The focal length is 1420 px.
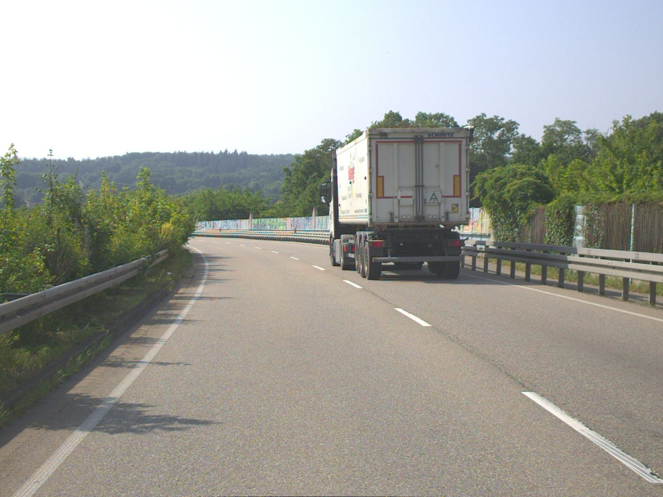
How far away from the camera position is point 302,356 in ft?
52.3

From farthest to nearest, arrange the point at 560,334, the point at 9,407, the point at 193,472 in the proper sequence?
the point at 560,334 → the point at 9,407 → the point at 193,472

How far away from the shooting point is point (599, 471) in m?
8.85

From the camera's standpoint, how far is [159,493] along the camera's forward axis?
8.13 m

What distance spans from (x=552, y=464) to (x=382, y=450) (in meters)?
1.17

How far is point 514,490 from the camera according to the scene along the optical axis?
27.0ft

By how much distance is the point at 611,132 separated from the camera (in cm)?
4432

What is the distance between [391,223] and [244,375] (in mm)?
21038

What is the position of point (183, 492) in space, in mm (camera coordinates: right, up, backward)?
(-858, -1405, -8208)

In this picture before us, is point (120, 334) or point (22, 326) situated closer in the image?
point (22, 326)

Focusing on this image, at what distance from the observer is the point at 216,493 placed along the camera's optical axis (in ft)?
26.7

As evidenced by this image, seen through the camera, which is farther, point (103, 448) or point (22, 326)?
point (22, 326)

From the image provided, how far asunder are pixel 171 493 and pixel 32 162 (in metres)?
9.23

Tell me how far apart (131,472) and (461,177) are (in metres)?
26.4

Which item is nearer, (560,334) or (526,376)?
(526,376)

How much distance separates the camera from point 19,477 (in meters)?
8.63

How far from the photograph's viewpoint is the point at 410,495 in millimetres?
8016

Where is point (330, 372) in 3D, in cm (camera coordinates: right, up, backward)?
(-1, -124, -1425)

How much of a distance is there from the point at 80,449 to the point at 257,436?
4.22 ft

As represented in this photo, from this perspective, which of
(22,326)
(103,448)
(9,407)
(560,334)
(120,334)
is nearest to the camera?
(103,448)

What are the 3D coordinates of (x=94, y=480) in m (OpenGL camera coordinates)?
(-1.42, -1.38, -8.50)

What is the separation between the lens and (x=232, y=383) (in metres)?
13.4

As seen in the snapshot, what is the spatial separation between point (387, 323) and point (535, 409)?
9254 millimetres
